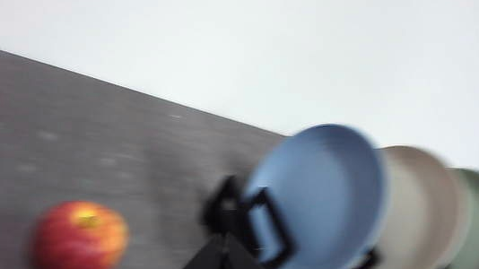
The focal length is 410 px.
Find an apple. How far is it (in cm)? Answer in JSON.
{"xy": [78, 243], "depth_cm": 35.1}
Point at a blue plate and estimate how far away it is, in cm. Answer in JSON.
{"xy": [319, 201], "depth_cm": 50.7}
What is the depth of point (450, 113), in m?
0.975
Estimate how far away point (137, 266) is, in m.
0.433
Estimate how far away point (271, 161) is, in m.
0.553
